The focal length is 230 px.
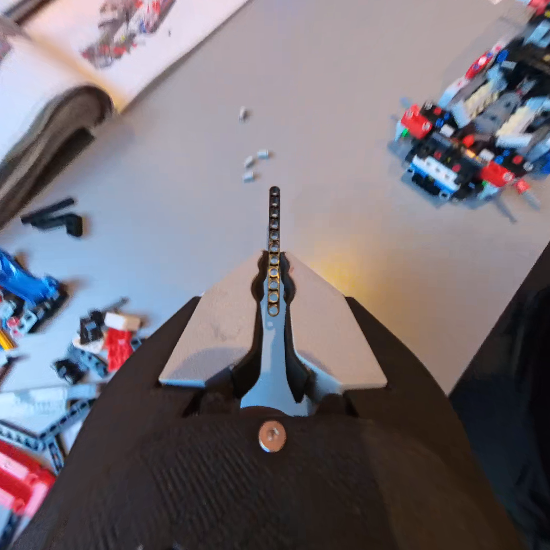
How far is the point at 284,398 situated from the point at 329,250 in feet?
0.374

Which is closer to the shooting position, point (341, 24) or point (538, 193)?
point (538, 193)

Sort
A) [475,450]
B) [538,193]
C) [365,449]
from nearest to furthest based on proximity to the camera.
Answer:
[365,449], [538,193], [475,450]

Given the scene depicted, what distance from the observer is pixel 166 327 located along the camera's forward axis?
0.266ft

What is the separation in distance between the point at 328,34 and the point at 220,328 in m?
0.316

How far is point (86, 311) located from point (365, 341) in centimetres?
21.4

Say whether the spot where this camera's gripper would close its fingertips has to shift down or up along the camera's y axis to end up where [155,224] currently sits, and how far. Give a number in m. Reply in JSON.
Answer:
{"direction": "up", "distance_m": 0.029}

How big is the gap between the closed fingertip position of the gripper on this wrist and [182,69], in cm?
23.7

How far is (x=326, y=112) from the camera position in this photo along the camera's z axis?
214 mm

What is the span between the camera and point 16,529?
15.3 cm

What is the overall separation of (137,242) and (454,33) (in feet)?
1.169

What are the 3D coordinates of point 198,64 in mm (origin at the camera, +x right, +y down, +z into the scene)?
(-79, -219, 240)

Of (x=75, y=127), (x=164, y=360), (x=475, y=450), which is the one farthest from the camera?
(x=475, y=450)

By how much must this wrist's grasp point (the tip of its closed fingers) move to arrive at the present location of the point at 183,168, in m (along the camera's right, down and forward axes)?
(-0.084, -0.083, 0.060)

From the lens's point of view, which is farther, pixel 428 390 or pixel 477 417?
pixel 477 417

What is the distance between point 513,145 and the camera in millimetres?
151

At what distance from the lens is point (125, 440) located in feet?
0.171

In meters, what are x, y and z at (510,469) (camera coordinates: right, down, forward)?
(0.227, 0.187, 0.222)

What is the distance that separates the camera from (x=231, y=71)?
0.770 feet

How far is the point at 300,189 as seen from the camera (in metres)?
0.198

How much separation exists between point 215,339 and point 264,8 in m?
0.358

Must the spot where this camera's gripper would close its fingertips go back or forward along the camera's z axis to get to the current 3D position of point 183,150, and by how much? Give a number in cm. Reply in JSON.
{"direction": "forward", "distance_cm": 6.5}

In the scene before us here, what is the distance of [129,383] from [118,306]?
0.150 metres

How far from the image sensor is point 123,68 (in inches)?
9.48

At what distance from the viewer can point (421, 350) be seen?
16.1 cm

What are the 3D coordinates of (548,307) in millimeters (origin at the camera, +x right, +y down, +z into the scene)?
(287, 34, 243)
